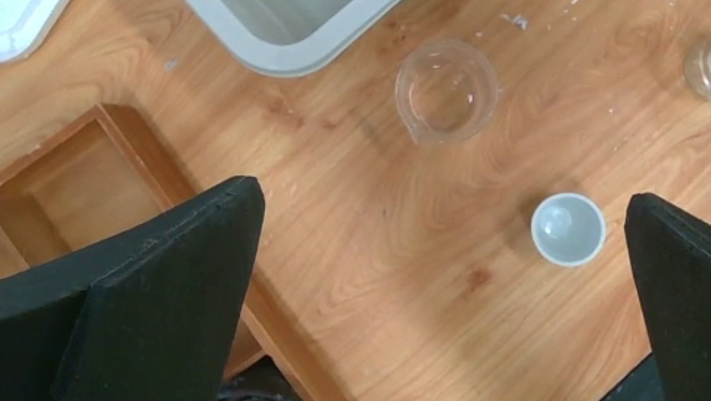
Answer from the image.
Does a leftward nudge carry the tiny white cup @ [568, 221] away from the centre or toward the centre of the image?
Answer:
toward the centre
Does the tiny white cup @ [568, 221] lie within pixel columns width / 2 to width?
Answer:
yes
